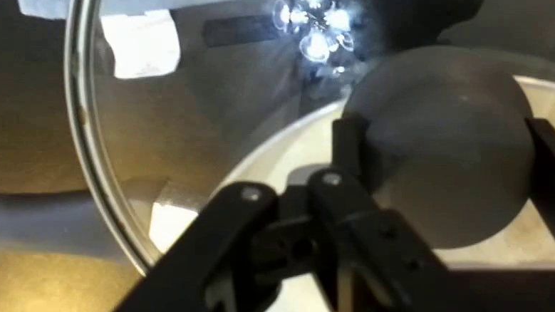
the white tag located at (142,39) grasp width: 3.5 cm
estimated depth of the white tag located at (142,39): 26.8 cm
